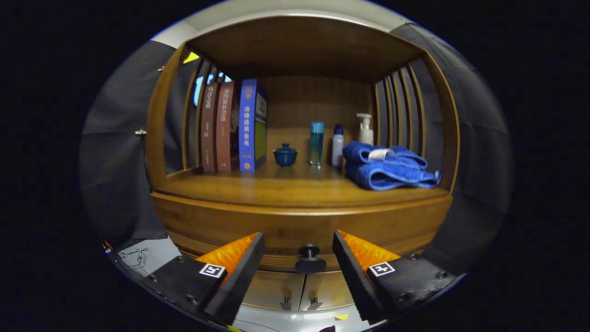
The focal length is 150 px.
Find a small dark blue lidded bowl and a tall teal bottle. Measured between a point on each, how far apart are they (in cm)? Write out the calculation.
Small dark blue lidded bowl: pixel (285, 154), depth: about 39.1 cm
Tall teal bottle: pixel (317, 143), depth: about 40.5 cm
Offset across the image: about 9.4 cm
Depth offset = 40.5 - 39.1 = 1.4 cm
Distance = sqrt(offset across the image^2 + depth offset^2) = sqrt(9.4^2 + 1.4^2) = 9.5 cm
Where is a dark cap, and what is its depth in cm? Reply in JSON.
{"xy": [339, 130], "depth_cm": 40.4}
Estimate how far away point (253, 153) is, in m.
0.346
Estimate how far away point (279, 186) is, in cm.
24.5
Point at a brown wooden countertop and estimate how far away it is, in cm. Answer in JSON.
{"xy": [276, 189], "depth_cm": 22.9}
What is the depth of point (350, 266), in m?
0.081
